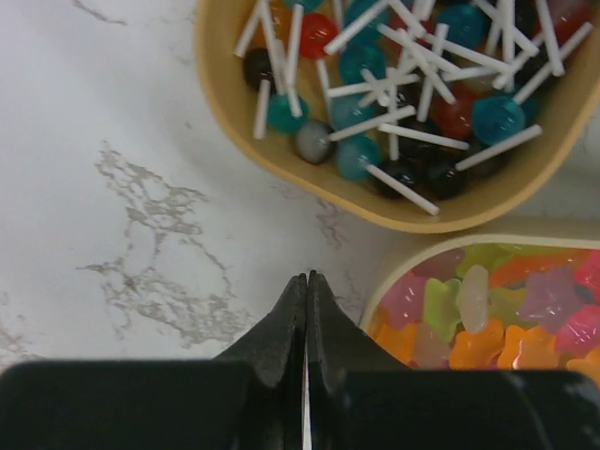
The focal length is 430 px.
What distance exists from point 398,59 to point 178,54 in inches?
3.22

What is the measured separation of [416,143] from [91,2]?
132 millimetres

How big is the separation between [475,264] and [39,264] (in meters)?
0.18

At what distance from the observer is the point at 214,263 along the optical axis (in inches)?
6.95

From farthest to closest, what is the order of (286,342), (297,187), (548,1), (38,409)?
1. (297,187)
2. (548,1)
3. (286,342)
4. (38,409)

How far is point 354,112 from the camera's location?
5.40 inches

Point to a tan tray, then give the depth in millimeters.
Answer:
(284, 164), 126 millimeters

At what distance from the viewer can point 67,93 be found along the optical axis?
17.4cm

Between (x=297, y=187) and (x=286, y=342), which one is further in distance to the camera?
(x=297, y=187)

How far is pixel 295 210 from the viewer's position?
0.17 metres

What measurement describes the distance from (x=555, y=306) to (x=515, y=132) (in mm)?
58

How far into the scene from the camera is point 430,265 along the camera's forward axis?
0.14m

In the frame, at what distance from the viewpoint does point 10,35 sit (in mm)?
174

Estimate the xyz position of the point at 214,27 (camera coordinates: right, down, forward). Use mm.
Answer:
(-24, -56, 123)

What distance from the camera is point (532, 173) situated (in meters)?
0.11

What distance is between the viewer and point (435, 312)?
0.14m

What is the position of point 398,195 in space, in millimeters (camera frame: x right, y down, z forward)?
(31, -9, 138)

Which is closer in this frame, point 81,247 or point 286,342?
point 286,342
